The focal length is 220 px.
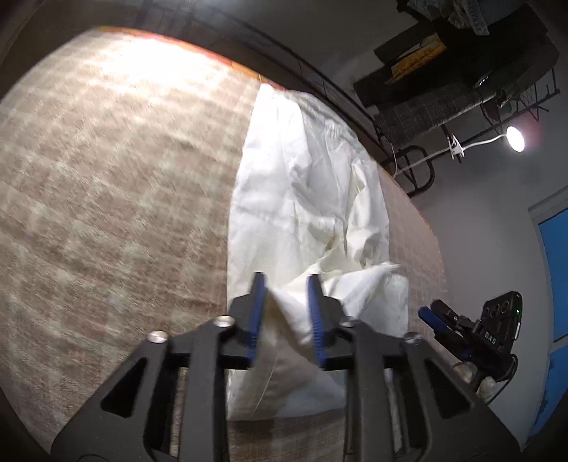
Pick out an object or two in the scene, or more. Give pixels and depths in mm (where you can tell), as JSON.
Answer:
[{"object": "beige checked table cover", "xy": [107, 178], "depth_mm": 132}, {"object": "small lamp", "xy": [515, 139]}, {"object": "white garment", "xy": [302, 199], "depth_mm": 229}]

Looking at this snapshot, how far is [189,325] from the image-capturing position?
14.7 cm

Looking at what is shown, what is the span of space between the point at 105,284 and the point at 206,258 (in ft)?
0.292

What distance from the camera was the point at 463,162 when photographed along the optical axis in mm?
1126

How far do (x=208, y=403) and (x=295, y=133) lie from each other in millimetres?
273

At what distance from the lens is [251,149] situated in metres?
0.235

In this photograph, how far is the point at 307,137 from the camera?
0.863 ft

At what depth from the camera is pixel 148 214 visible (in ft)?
0.487

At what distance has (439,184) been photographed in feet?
4.215

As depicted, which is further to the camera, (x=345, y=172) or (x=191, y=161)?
(x=345, y=172)

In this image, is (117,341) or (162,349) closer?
(162,349)

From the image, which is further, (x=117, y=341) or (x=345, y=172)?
(x=345, y=172)

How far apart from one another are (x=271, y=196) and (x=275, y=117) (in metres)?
0.123

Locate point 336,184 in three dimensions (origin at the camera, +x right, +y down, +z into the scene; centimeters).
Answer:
(6.8, -5.6, 27.9)

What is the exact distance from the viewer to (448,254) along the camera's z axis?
1.109m

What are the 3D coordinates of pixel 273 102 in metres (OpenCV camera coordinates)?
(-0.016, -0.178, 0.276)

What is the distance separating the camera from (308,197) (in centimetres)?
23.5

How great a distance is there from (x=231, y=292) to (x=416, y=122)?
0.736 metres
